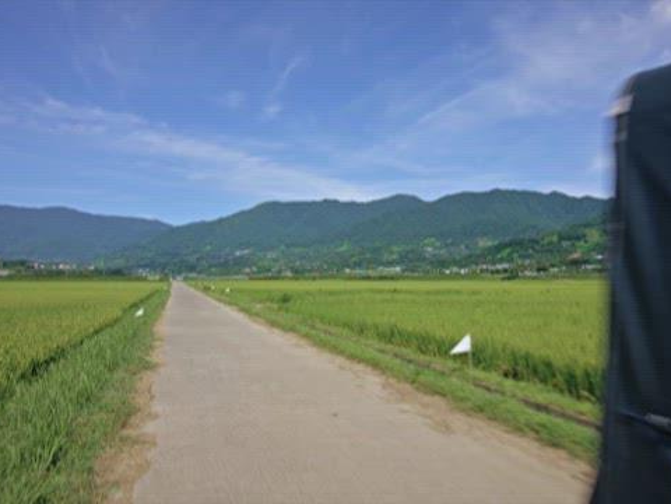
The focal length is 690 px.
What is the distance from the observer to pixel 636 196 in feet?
8.77

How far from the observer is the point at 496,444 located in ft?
22.2

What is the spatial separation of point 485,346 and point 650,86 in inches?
421

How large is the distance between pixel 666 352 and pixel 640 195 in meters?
0.62

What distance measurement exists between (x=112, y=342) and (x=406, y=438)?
11.1 metres

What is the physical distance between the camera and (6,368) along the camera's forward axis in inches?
441

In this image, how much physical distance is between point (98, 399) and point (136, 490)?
162 inches

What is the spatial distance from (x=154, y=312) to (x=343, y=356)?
60.9 ft

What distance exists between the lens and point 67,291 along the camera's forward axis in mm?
59948

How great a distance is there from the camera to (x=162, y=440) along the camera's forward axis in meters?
7.21

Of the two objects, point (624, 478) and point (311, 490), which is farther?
point (311, 490)

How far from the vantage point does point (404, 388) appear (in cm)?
1046

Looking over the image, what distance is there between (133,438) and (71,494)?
204cm

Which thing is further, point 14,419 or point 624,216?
point 14,419

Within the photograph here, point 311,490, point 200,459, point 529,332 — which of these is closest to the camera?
point 311,490

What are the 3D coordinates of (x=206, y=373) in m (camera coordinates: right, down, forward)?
(-2.29, 2.15, 12.49)

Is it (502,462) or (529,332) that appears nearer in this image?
(502,462)

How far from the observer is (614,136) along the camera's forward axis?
9.48 ft

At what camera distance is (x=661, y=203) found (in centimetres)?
253

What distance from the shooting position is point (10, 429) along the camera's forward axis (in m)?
7.18

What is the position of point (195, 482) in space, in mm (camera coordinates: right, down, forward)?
(-1127, 1851, 5652)

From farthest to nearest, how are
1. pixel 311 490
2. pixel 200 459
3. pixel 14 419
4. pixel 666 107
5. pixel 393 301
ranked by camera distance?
pixel 393 301 > pixel 14 419 > pixel 200 459 > pixel 311 490 > pixel 666 107

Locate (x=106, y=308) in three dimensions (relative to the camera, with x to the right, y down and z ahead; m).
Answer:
(-10.35, 2.57, 32.11)
